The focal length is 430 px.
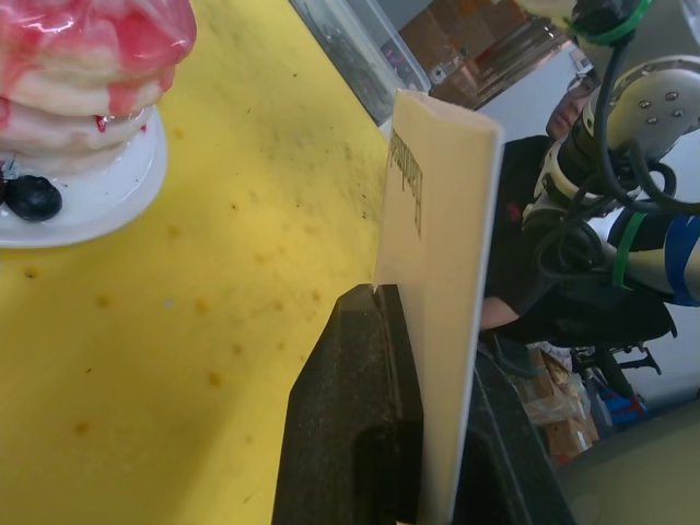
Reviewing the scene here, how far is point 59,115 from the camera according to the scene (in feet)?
0.364

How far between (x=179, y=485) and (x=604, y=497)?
0.210 meters

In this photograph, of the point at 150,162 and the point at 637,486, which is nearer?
the point at 150,162

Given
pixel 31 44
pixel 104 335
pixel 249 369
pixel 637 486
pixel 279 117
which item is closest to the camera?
pixel 31 44

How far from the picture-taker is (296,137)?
0.284m

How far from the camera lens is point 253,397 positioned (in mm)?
156

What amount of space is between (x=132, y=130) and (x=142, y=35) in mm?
36

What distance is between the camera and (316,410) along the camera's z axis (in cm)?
6.1

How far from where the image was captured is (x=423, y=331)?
6.2 centimetres

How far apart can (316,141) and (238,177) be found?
10.7 cm

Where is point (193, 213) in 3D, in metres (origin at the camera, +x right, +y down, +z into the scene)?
(-0.066, -0.021, 0.176)

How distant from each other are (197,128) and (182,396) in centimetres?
12.9

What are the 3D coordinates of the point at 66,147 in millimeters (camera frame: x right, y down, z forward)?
(-80, -33, 118)

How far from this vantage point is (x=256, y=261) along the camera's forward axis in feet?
0.637

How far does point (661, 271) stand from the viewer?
0.938 ft

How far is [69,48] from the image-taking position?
0.094 metres

